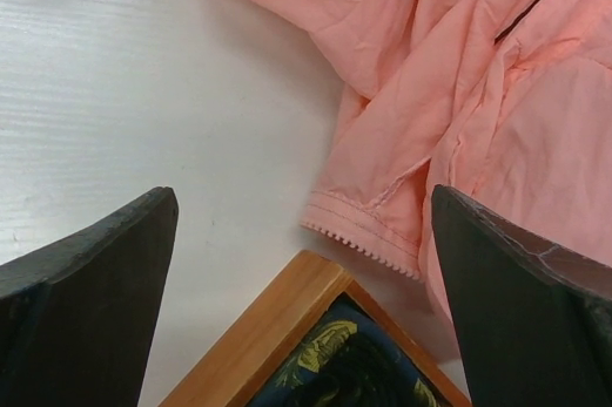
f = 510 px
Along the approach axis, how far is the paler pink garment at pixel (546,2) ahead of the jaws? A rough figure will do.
8 cm ahead.
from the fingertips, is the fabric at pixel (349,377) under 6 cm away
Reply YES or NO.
NO
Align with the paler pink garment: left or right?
Right for the paler pink garment.
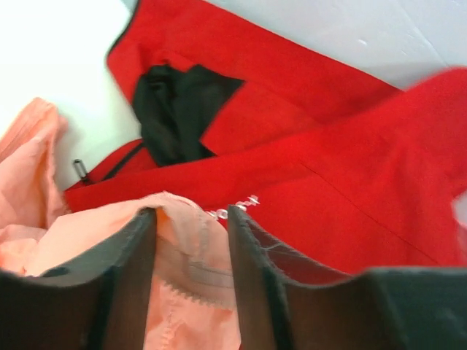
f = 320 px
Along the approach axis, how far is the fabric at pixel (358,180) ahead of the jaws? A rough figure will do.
7 cm ahead.
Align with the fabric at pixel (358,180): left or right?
Right for the fabric at pixel (358,180).
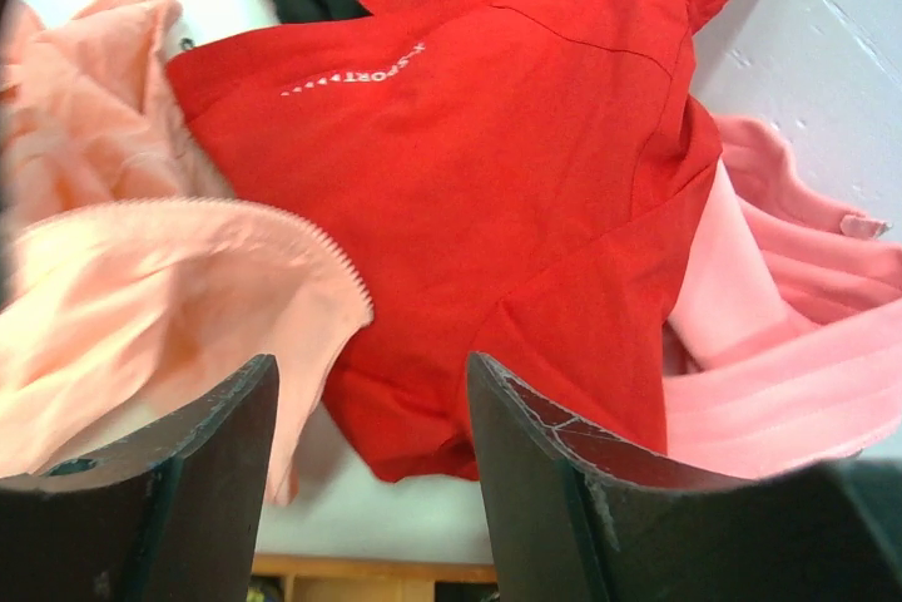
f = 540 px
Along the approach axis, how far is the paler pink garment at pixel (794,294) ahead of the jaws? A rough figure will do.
12 cm ahead.
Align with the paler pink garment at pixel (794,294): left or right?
Right for the paler pink garment at pixel (794,294).
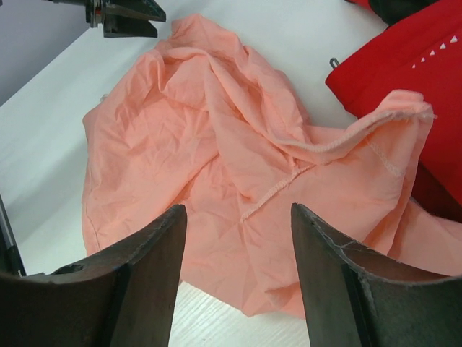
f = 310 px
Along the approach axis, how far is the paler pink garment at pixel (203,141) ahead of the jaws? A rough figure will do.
18 cm ahead.
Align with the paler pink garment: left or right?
Left for the paler pink garment.
